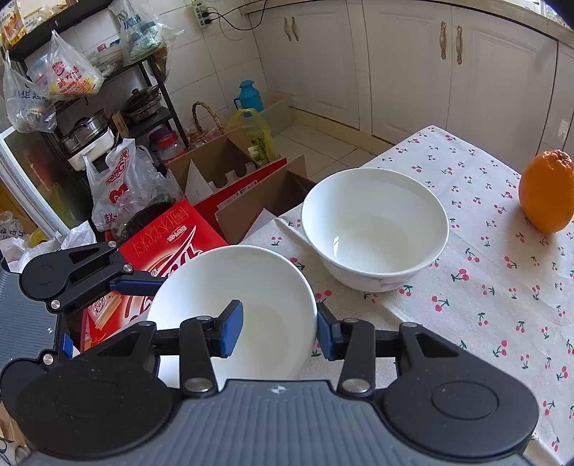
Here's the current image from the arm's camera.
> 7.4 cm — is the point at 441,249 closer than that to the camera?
No
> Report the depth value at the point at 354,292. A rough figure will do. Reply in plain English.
Relative to the camera, the point at 354,292 sits at a depth of 21 cm.
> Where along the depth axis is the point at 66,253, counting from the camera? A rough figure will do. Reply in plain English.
Measured from the camera, the point at 66,253 is 16 cm away.
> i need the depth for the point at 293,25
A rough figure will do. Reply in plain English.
The depth at the point at 293,25 is 103 cm.
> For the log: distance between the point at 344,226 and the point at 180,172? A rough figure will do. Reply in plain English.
The distance separating the point at 344,226 and the point at 180,172 is roughly 83 cm.
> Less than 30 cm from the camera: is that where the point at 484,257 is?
Yes
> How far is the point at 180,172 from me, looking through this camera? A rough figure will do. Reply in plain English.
From the look of it, the point at 180,172 is 91 cm from the camera.
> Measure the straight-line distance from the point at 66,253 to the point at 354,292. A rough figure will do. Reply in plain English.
Taking depth into account, the point at 66,253 and the point at 354,292 are 23 cm apart.
